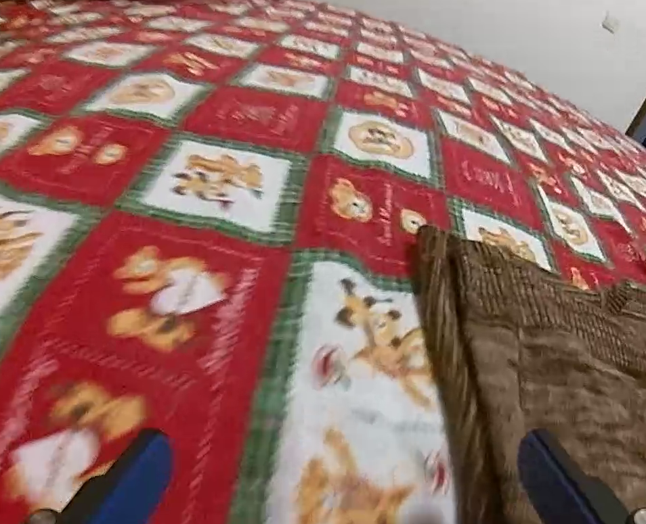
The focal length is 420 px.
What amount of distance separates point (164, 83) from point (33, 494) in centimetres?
31.2

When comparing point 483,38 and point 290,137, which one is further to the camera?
point 483,38

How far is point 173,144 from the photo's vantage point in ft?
0.779

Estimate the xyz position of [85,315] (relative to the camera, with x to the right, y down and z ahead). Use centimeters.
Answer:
(-9.0, 1.8, 13.7)

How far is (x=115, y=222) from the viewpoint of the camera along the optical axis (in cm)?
17.6

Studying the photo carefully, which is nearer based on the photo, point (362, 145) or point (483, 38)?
point (362, 145)

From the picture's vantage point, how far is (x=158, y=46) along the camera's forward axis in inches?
14.90

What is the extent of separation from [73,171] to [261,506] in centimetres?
19.7

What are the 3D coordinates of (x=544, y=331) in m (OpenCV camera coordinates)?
(0.105, 0.031, 0.174)

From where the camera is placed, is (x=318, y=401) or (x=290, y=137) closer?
(x=318, y=401)

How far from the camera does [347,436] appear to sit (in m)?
0.130

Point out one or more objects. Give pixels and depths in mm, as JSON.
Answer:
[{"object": "teddy-bear bedspread", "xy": [192, 287], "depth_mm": 161}, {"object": "brown knitted garment", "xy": [626, 395], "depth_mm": 161}]

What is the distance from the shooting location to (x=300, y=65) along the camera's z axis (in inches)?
16.53

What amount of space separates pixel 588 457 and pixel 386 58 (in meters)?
0.592

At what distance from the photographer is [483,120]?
0.469 meters

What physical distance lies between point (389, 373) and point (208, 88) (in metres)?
0.278

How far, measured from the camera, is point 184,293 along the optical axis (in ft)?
0.518

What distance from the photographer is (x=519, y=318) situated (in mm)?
176
